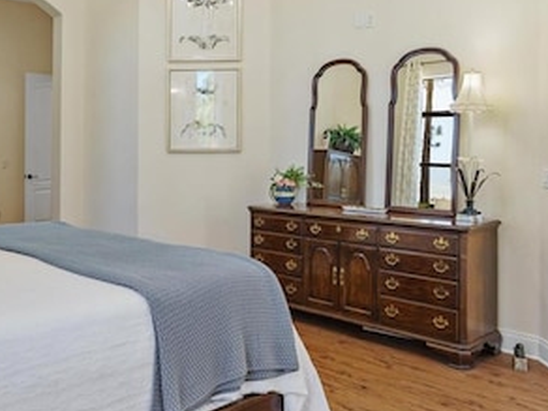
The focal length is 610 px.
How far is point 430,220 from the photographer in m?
3.97

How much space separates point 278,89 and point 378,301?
197 cm

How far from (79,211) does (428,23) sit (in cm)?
347

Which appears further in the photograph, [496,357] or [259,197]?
[259,197]

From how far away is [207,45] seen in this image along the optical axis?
502 cm

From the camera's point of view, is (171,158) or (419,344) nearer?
(419,344)

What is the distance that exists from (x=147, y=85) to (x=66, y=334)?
12.1 ft

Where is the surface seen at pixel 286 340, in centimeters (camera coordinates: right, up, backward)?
(4, -48, -225)

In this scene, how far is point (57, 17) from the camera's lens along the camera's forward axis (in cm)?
547

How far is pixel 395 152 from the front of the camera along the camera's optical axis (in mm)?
4343

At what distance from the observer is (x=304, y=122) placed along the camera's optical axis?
4.87m

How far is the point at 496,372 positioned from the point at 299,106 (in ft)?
7.79

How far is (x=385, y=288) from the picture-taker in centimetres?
397

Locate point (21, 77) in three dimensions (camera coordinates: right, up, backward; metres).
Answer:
(-3.06, 1.55, -7.07)

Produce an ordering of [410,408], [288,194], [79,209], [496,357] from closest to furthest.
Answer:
[410,408]
[496,357]
[288,194]
[79,209]

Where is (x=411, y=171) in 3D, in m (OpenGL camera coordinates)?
(0.92, 0.24, -4.25)

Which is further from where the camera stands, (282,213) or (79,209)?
(79,209)

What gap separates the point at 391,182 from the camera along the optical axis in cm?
436

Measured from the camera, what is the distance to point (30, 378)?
1.56m

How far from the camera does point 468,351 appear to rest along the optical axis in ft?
12.1

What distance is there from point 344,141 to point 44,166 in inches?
168

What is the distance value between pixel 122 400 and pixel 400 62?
325cm

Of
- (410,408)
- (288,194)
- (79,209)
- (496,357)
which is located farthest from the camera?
(79,209)
